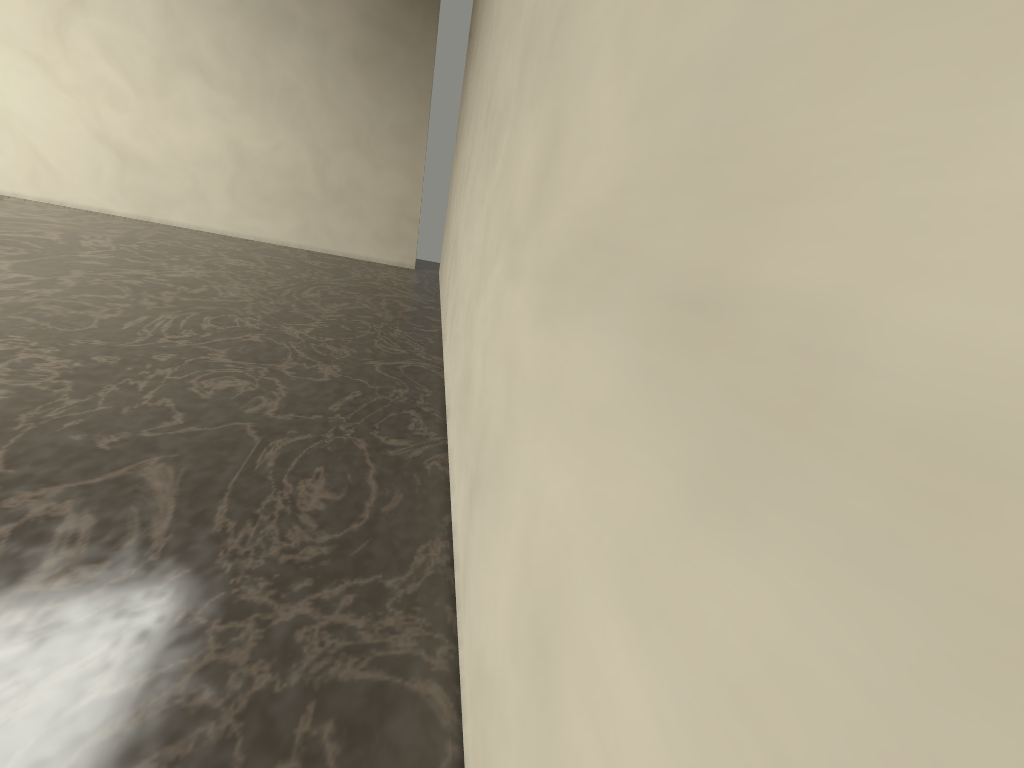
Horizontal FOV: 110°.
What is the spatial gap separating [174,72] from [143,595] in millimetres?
3877

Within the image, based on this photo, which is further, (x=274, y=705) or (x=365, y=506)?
(x=365, y=506)

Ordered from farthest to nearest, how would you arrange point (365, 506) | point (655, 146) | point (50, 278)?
point (50, 278) > point (365, 506) > point (655, 146)

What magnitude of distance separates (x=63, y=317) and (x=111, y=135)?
236.8cm

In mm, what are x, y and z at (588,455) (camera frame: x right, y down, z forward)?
(72, 67, 341)

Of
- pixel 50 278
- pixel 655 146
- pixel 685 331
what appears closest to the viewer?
pixel 685 331

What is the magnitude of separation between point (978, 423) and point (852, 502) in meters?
0.045

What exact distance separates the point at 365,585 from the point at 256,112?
3814mm

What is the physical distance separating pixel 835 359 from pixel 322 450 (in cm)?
141.1

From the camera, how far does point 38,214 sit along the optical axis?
2.724 meters

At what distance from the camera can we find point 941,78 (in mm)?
127

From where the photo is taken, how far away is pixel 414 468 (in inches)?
51.38

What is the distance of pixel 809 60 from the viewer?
17.3 centimetres

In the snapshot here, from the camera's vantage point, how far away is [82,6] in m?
2.518

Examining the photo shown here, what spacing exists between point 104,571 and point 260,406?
2.249 feet

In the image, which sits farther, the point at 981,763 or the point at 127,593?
the point at 127,593

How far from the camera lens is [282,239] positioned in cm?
343.6

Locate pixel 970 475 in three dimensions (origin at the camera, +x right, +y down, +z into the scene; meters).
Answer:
(0.140, 0.028, 0.111)

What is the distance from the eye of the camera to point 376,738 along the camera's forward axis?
2.228 ft

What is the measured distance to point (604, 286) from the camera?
1.129ft

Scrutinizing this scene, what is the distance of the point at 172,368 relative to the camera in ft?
4.899

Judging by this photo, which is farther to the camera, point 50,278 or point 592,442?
point 50,278

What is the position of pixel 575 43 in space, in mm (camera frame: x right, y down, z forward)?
(86, -462, 491)
